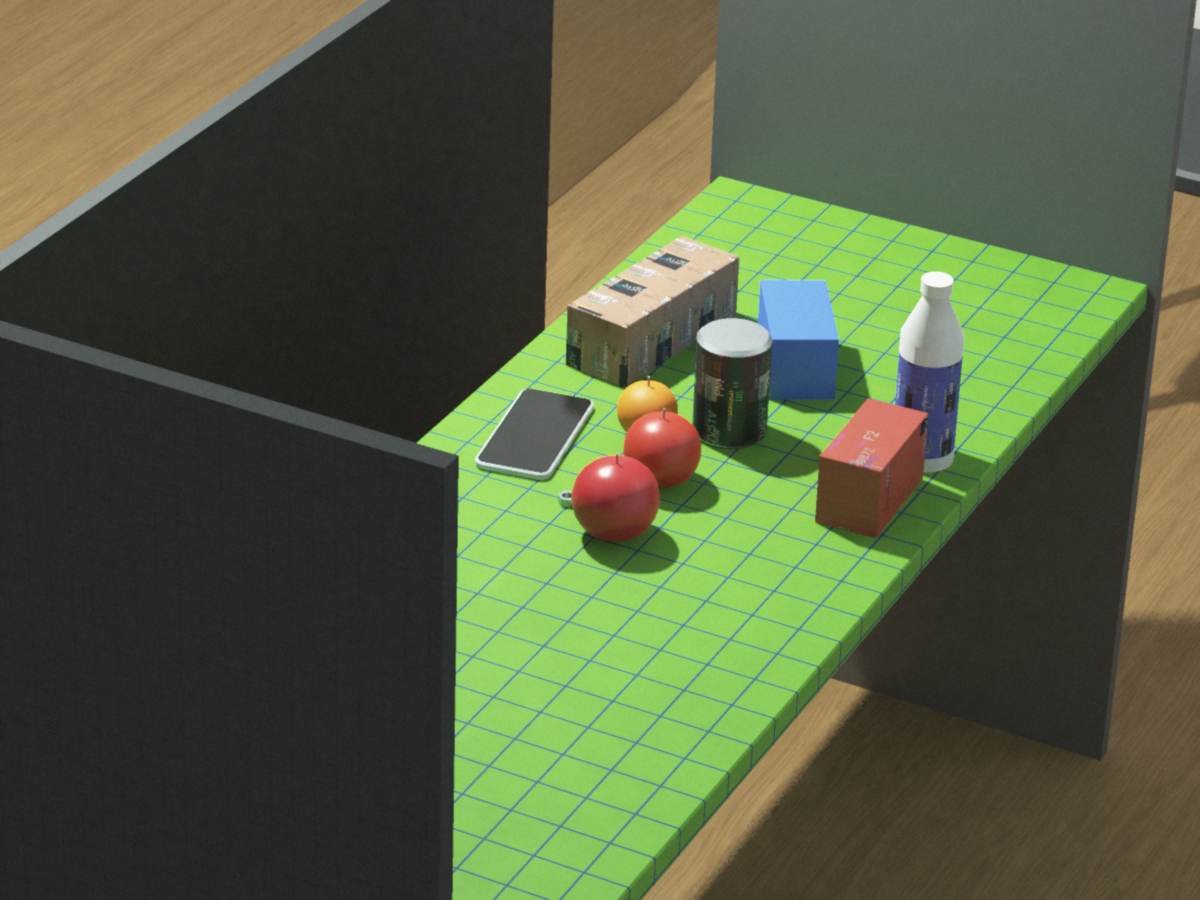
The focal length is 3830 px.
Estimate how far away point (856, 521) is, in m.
3.616
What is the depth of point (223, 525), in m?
2.694
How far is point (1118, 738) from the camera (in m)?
4.424
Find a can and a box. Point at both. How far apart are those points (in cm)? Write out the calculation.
Can: pixel (732, 383), depth ≈ 371.0 cm
Box: pixel (800, 339), depth ≈ 380.5 cm
Gap across the image ≈ 8.4 cm
Depth gap = 380.5 - 371.0 = 9.5 cm
Straight-line distance = sqrt(gap across the image^2 + depth gap^2) = sqrt(8.4^2 + 9.5^2) = 12.7 cm
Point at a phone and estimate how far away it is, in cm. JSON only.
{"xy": [534, 434], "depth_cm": 374.8}
